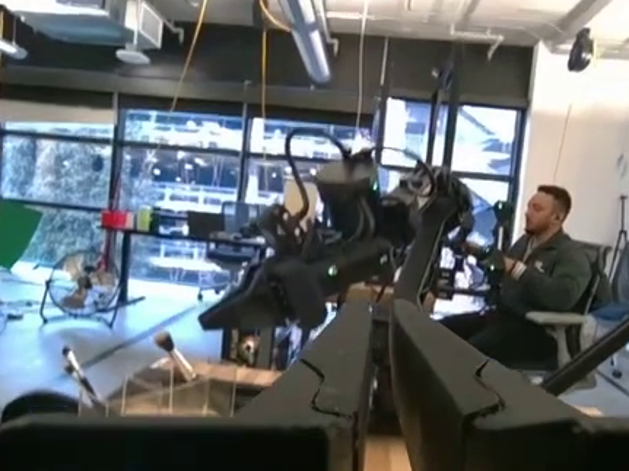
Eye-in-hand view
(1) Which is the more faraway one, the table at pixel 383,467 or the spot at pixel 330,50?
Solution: the spot at pixel 330,50
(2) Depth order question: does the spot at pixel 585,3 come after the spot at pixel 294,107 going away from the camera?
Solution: no
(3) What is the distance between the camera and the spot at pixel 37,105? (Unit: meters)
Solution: approximately 4.70 m
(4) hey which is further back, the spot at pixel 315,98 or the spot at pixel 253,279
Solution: the spot at pixel 315,98
